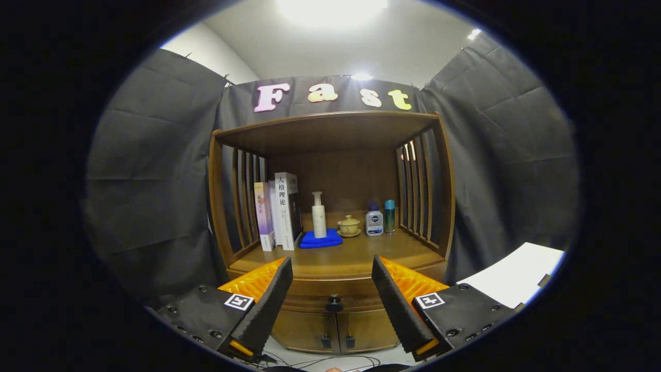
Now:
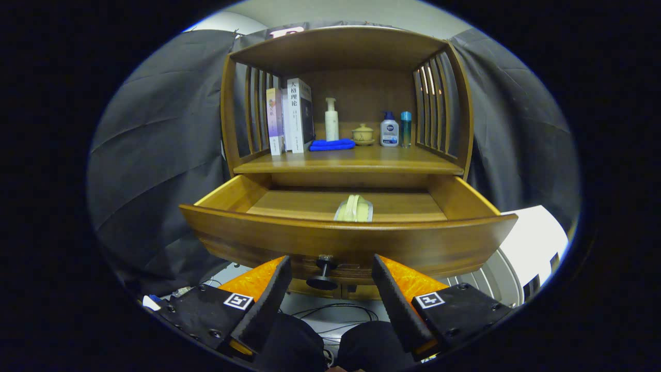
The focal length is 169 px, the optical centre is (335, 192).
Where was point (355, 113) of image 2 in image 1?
[340, 200]
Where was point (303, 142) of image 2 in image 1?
[293, 240]
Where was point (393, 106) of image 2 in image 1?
[376, 187]
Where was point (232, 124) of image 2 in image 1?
[223, 223]
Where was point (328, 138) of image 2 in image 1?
[316, 234]
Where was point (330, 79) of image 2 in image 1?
[314, 164]
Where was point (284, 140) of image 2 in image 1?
[274, 236]
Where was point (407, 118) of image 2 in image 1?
[390, 206]
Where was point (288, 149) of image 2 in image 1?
[278, 244]
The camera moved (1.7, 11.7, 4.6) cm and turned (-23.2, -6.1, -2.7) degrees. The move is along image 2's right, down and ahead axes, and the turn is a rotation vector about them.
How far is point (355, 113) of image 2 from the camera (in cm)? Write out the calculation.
Match in image 1: (340, 200)
Lens distortion: too large to triangulate
Depth by eye ≈ 56.4 cm
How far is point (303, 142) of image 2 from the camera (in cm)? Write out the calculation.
Match in image 1: (293, 240)
Lens distortion: too large to triangulate
Depth by eye ≈ 46.5 cm
